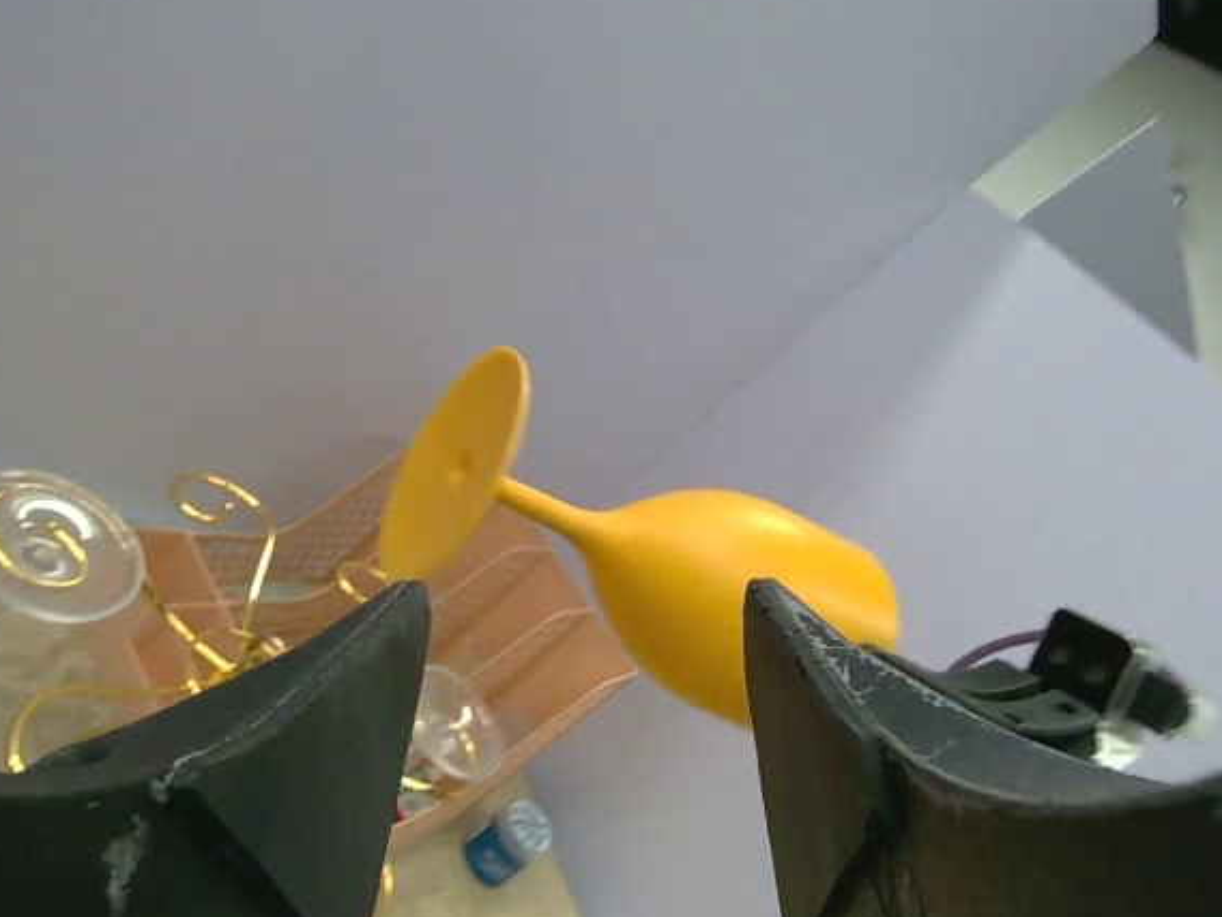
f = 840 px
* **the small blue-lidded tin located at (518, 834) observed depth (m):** 0.86
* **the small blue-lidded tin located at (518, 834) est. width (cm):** 5
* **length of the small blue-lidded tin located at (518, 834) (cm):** 9
